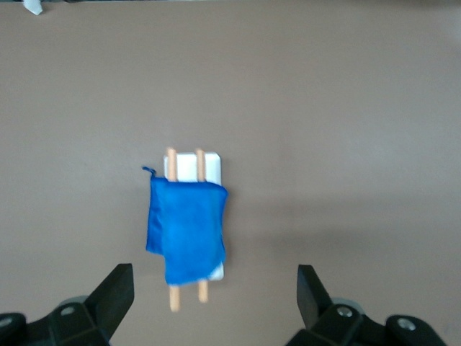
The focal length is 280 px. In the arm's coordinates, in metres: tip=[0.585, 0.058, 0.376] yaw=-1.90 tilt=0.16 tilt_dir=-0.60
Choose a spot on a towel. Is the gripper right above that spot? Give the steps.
Towel: pixel (186, 231)
Spot straight below the gripper: (219, 224)
Offset right in the picture ≈ -0.051 m
Offset up in the picture ≈ -0.004 m
Picture right, in the arm's axes = (cos(yaw), sin(yaw)) = (cos(-1.90), sin(-1.90)) = (-0.323, -0.946)
Picture up, in the arm's axes = (-sin(yaw), cos(yaw)) = (0.946, -0.323)
Move = offset right × picture right + offset up × picture up = -0.051 × (-0.323, -0.946) + (-0.004) × (0.946, -0.323) = (0.013, 0.050) m
Target = tip + move = (0.585, 0.058) + (0.013, 0.050) = (0.598, 0.108) m
Length of the move = √(0.013² + 0.050²) = 0.052 m
Lined up (within 0.02 m)? 0.052 ≥ 0.02, so no
